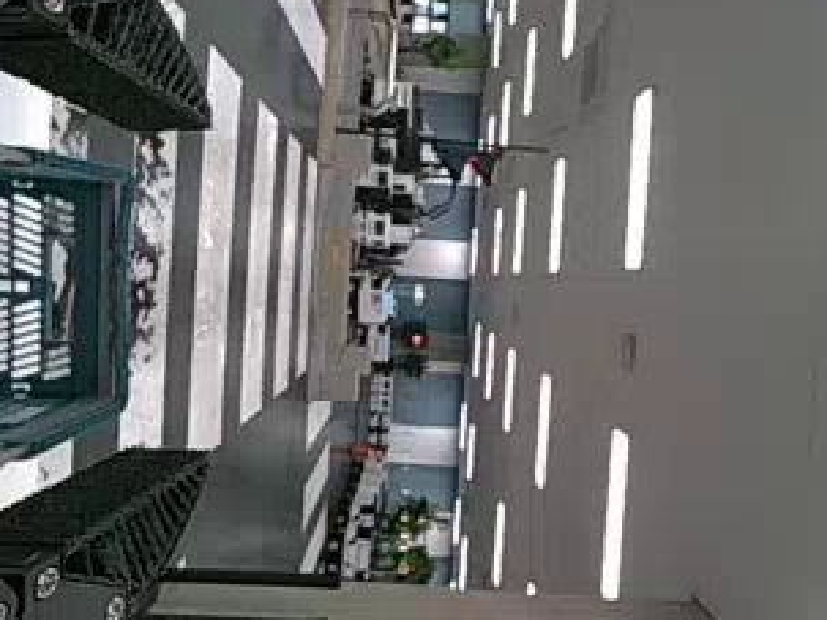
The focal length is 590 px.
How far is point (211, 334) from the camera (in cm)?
336.6
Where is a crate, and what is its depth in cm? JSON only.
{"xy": [42, 367], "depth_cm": 49.4}
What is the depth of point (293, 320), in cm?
564.0
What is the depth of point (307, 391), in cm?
655.9
